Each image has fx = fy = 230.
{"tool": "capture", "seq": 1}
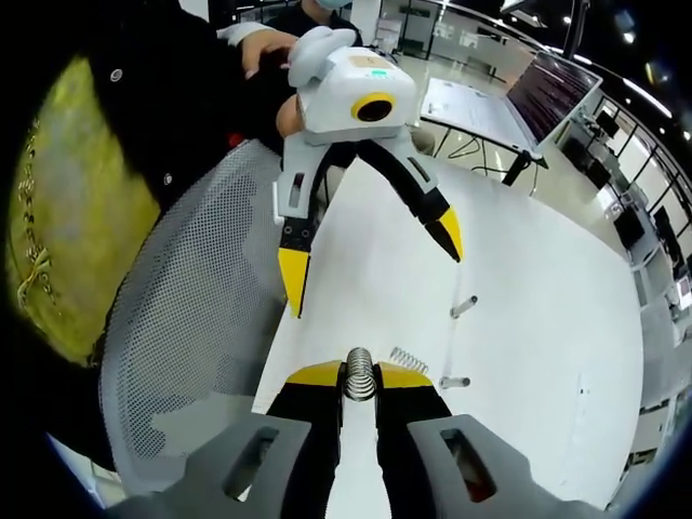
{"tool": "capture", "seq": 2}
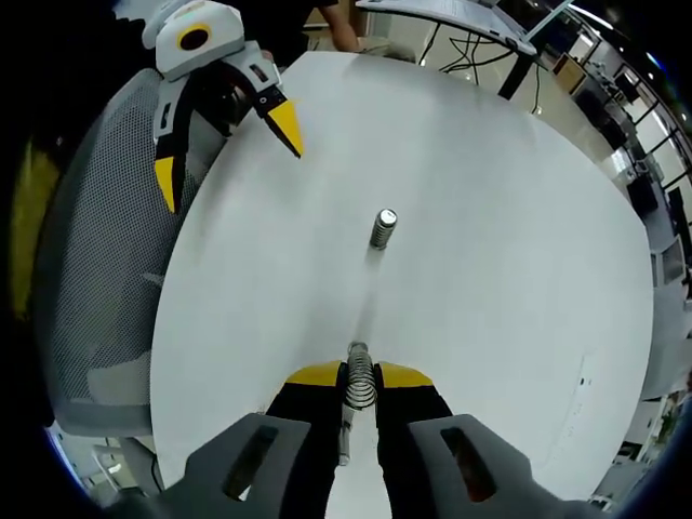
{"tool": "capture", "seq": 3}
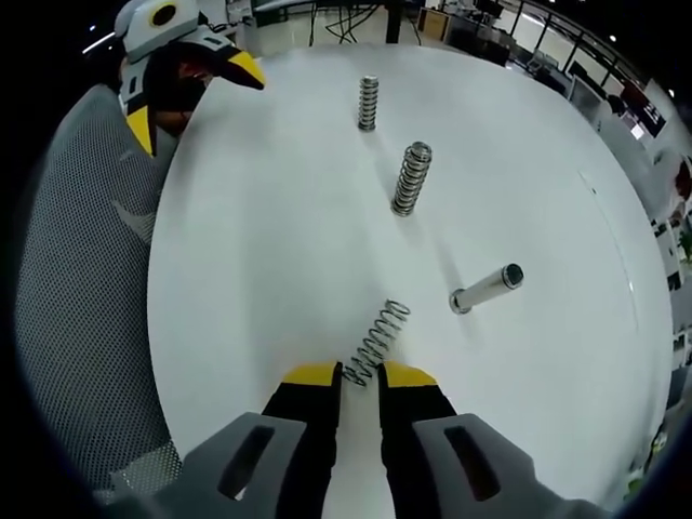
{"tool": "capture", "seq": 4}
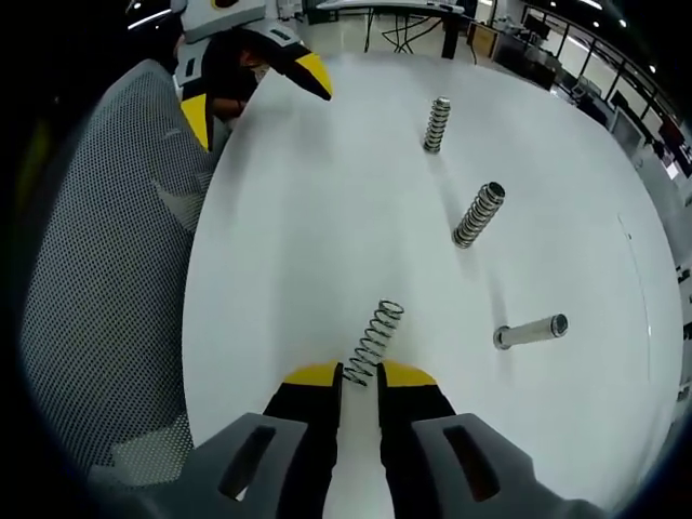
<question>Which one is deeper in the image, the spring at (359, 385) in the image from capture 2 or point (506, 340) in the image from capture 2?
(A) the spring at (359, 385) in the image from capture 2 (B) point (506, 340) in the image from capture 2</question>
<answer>B</answer>
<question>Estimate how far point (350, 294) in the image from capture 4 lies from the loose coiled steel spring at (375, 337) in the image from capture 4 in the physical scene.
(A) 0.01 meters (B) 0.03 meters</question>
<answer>B</answer>
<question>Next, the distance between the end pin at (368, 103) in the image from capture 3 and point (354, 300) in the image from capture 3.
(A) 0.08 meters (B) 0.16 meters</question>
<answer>B</answer>
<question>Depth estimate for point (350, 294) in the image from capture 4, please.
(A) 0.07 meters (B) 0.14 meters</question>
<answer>B</answer>
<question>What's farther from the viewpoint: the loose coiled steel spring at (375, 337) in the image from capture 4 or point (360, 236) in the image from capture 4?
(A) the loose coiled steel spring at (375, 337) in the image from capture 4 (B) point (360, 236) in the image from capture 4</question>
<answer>B</answer>
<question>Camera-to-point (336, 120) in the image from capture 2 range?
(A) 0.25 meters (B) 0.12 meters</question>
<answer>A</answer>
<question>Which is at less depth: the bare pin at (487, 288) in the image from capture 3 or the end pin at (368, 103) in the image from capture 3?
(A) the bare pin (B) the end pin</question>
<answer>A</answer>
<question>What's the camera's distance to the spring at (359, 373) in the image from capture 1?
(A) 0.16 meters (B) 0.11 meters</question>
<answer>B</answer>
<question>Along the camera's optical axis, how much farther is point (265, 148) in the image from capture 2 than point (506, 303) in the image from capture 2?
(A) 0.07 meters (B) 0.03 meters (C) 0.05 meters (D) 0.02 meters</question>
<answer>B</answer>
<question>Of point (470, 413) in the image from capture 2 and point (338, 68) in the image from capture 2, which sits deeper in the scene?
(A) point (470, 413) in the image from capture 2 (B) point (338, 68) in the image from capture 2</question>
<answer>B</answer>
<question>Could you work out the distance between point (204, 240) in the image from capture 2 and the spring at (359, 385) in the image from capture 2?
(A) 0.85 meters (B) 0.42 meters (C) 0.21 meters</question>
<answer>C</answer>
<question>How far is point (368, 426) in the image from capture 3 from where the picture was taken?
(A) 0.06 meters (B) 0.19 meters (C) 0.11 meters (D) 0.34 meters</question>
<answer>C</answer>
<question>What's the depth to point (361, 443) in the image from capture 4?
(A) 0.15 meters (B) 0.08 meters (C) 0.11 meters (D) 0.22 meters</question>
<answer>C</answer>
